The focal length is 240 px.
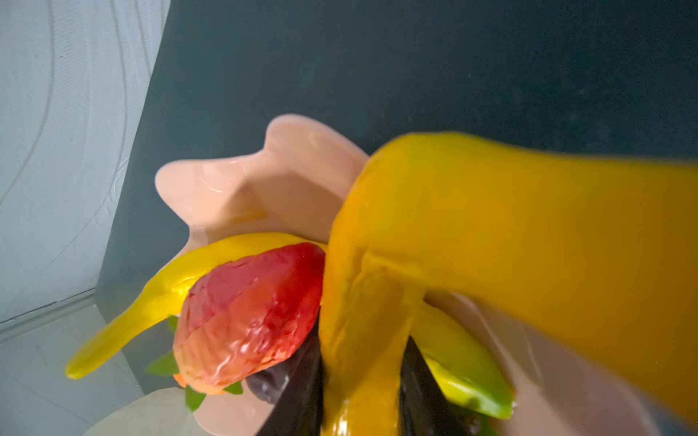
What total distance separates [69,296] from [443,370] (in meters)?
0.849

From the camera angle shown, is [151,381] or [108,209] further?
[151,381]

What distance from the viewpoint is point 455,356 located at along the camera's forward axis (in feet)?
0.308

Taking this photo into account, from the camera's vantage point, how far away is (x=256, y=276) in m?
0.089

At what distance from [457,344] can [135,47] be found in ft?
1.059

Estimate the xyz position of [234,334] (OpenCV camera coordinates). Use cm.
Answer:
(-4.2, 3.9, 8.3)

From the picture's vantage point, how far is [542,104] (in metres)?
0.094

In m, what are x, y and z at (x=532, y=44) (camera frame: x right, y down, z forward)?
(0.065, -0.058, 0.091)

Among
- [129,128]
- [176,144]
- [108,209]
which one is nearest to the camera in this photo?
[176,144]

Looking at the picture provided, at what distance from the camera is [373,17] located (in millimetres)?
118

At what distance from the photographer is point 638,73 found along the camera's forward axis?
80 mm

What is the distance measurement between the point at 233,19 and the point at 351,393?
0.688 feet

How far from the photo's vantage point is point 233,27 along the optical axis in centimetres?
16.5

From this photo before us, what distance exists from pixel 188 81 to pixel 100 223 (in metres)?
0.350

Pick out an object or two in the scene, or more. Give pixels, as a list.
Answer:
- yellow banana (471, 233)

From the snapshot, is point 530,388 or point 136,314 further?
point 136,314

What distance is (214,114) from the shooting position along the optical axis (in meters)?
0.198

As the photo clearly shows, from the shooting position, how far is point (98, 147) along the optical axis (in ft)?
0.907
